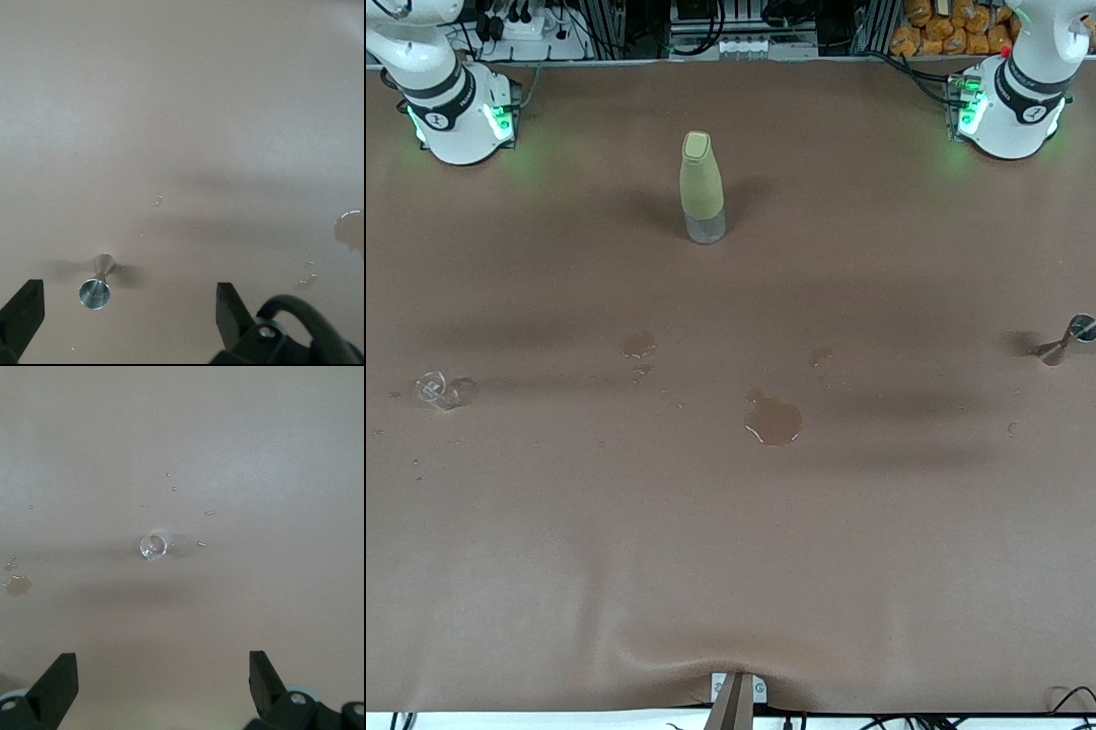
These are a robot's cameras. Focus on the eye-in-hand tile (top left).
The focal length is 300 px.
To reach the jigger at (x=97, y=285), the hand has to go left.
Projected onto the approach axis, the distance from the fingertips to the jigger at (x=97, y=285) comes to 29 cm.
